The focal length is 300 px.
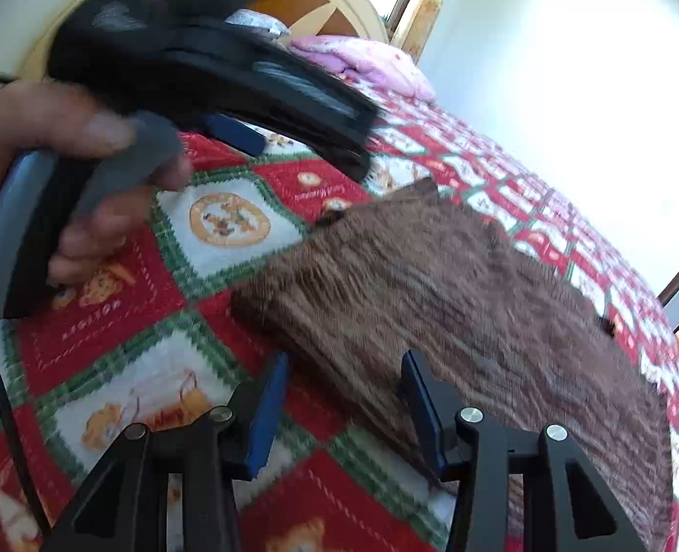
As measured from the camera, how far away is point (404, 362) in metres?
0.107

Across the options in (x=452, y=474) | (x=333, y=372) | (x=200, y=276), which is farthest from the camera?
(x=200, y=276)

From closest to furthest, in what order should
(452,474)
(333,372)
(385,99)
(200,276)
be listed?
(452,474)
(333,372)
(200,276)
(385,99)

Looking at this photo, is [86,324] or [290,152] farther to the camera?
[290,152]

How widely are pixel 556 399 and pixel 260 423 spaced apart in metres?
0.151

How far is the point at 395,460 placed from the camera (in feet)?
0.318

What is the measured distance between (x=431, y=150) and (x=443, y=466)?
0.496 metres

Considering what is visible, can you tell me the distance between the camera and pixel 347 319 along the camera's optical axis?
0.130m

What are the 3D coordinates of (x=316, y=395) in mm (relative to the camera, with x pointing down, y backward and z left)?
(46, -109, 9)

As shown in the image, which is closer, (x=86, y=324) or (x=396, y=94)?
(x=86, y=324)

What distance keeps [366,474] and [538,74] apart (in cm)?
231.7

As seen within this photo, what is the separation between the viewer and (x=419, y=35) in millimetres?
1320

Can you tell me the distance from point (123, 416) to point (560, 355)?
0.228 m

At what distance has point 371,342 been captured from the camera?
0.124 metres

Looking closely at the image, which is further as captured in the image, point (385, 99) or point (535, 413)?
point (385, 99)

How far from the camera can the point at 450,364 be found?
127 millimetres

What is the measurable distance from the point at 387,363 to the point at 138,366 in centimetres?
9.9

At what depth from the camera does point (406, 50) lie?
1.370 metres

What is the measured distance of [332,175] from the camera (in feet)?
0.811

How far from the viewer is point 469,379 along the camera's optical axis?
12.3cm

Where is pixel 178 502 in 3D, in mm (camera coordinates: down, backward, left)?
(74, -66, 53)

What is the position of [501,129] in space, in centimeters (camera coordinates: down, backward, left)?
(-101.9, -167.7, -111.6)

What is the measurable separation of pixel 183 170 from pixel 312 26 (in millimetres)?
1379
